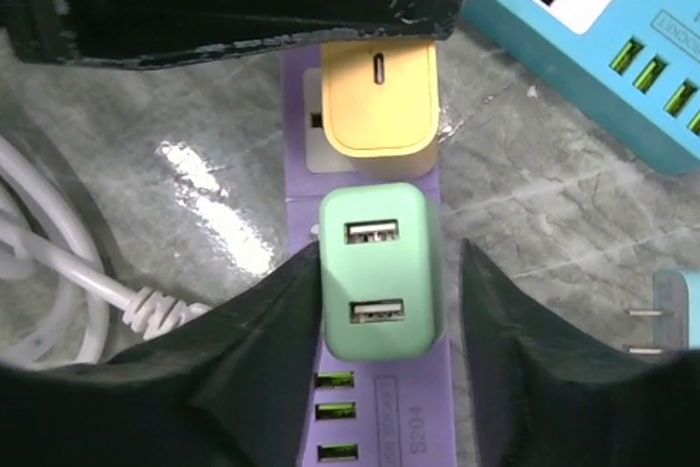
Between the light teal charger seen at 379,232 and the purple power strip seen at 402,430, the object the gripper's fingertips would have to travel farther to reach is the purple power strip.
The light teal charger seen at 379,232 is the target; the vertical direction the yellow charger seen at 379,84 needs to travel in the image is down.
